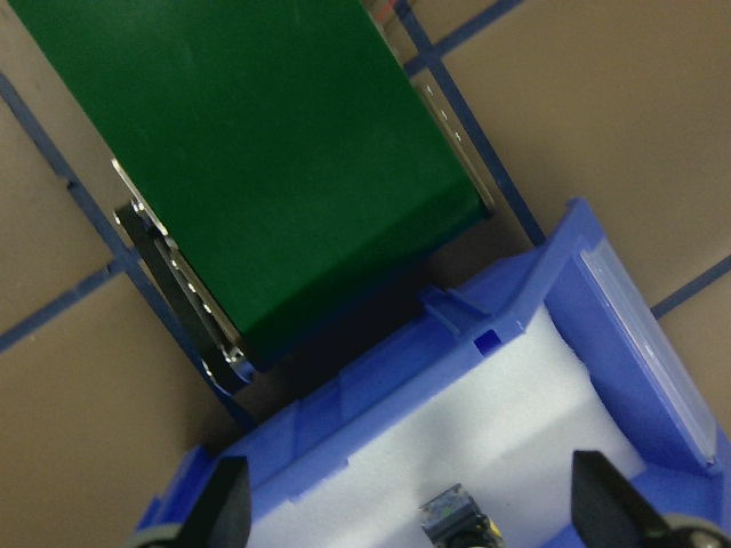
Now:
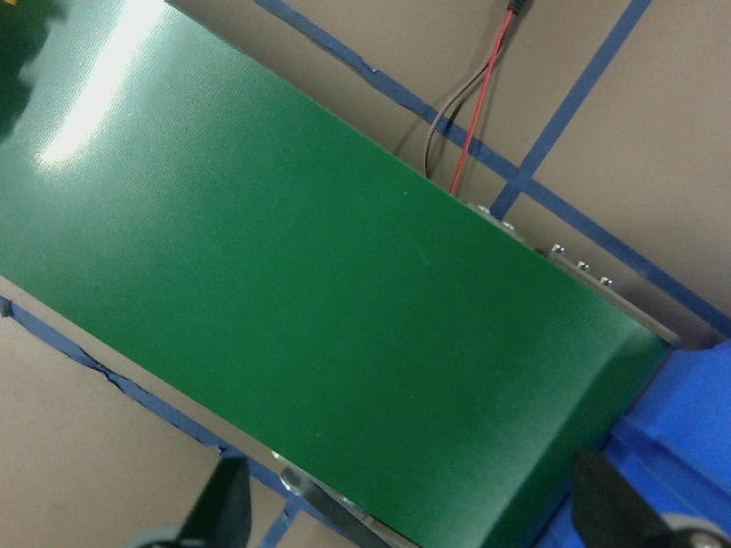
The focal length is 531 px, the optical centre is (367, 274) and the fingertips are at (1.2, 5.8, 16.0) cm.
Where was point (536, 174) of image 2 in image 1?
[445, 57]
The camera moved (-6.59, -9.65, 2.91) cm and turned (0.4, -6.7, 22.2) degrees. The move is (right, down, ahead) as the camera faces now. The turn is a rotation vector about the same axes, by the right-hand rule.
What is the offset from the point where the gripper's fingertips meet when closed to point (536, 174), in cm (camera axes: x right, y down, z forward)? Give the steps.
Match in image 1: (445, 57)
Lens distortion: small
Without the rotation = (445, 57) rotated by (-0.4, 6.7, -22.2) degrees = (419, 33)
Shift in y = 33 − 174 = -141 px
Pixels from centre = 33 − 274 = -241 px
Depth = (focal length × move down − pixels from centre × move ahead) ÷ shift = (531 × (-9.65) − (-241) × 2.91) ÷ (-141) = (-5124.15 − (-701.31)) ÷ (-141) = -4422.84 ÷ (-141) = 31.4 cm
Right of the camera = (x − centre x) × depth ÷ focal length = (536 − 367) × 31.4 ÷ 531 = 10.0 cm
Down from the camera = (y − centre y) × depth ÷ focal length = (174 − 274) × 31.4 ÷ 531 = -5.9 cm
Offset = (right, down, depth) − fingertips = (10.0, -5.9, 31.4) − (1.2, 5.8, 16.0) = (8.8, -11.7, 15.4) cm
Between the fingers? no
